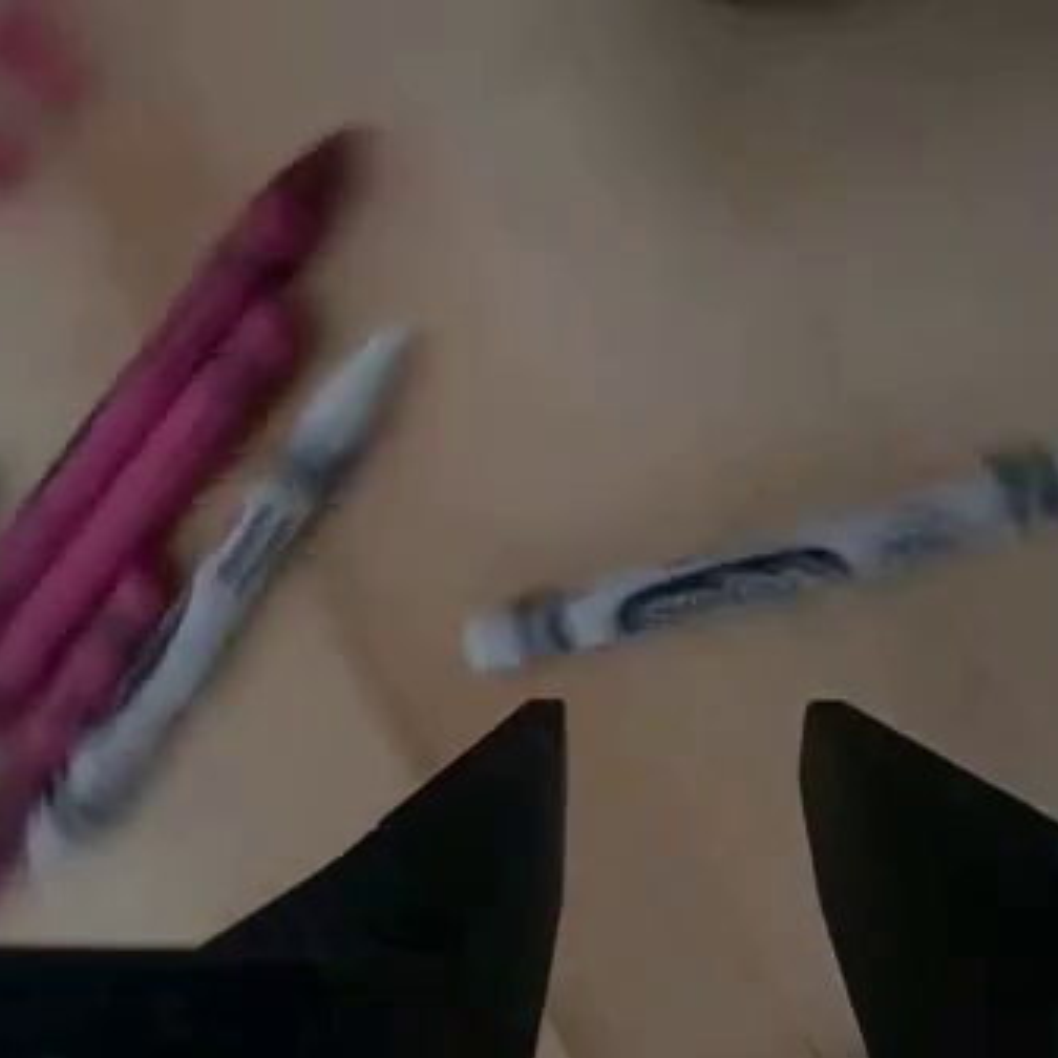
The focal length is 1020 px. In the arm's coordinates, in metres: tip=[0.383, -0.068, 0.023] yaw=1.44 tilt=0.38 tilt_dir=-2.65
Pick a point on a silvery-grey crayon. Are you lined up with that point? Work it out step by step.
Silvery-grey crayon: at (1040, 486)
Spot straight below the gripper: (722, 713)
Gap right in the picture ≈ 0.039 m
Gap up in the picture ≈ 0.029 m
Picture right, in the arm's axes = (cos(yaw), sin(yaw)) = (cos(1.44), sin(1.44)) = (0.130, 0.991)
Picture up, in the arm's axes = (-sin(yaw), cos(yaw)) = (-0.991, 0.130)
Move = gap right × picture right + gap up × picture up = 0.039 × (0.130, 0.991) + 0.029 × (-0.991, 0.130) = (-0.024, 0.042) m
Goal = tip + move = (0.383, -0.068) + (-0.024, 0.042) = (0.359, -0.026) m
Distance to move = √((-0.024)² + 0.042²) = 0.048 m
Lined up (within 0.02 m)? 0.048 ≥ 0.02, so no
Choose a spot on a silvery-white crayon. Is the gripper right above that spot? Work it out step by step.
Silvery-white crayon: at (114, 757)
Spot straight below the gripper: (722, 713)
Gap right in the picture ≈ -0.086 m
Gap up in the picture ≈ -0.008 m
Picture right, in the arm's axes = (cos(yaw), sin(yaw)) = (cos(1.44), sin(1.44)) = (0.130, 0.991)
Picture up, in the arm's axes = (-sin(yaw), cos(yaw)) = (-0.991, 0.130)
Move = gap right × picture right + gap up × picture up = -0.086 × (0.130, 0.991) + (-0.008) × (-0.991, 0.130) = (-0.003, -0.086) m
Goal = tip + move = (0.383, -0.068) + (-0.003, -0.086) = (0.380, -0.154) m
Distance to move = √((-0.003)² + (-0.086)²) = 0.086 m
Lined up (within 0.02 m)? 0.086 ≥ 0.02, so no
